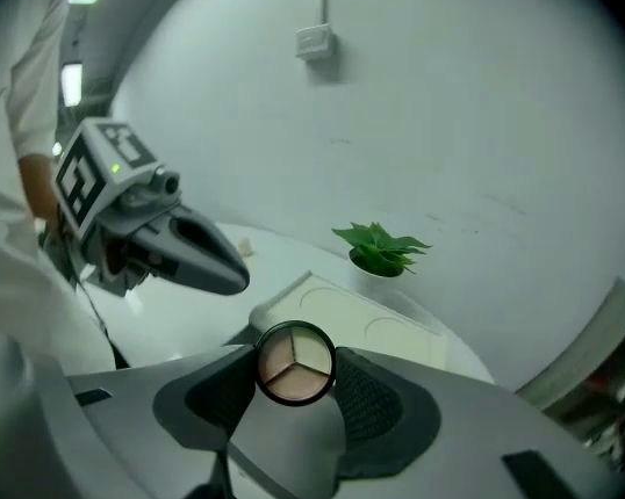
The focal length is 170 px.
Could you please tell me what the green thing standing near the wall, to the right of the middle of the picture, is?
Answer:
It is a small leafy green plant in a white pot.
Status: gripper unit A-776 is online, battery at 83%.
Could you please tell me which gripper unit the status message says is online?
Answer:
The status message says that gripper unit A-776 is online.
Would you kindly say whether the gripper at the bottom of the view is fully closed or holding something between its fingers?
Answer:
The gripper is not fully closed, as its fingers are closed around a round object that keeps them apart.
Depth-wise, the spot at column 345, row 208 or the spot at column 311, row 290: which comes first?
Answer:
the spot at column 311, row 290
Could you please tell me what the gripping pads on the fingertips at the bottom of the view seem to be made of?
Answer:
The gripping pads seem to be made of dark, textured rubber or a similar soft plastic.
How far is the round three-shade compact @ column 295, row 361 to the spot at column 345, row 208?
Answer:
0.431 metres
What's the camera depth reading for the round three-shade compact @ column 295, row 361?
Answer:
0.089 metres
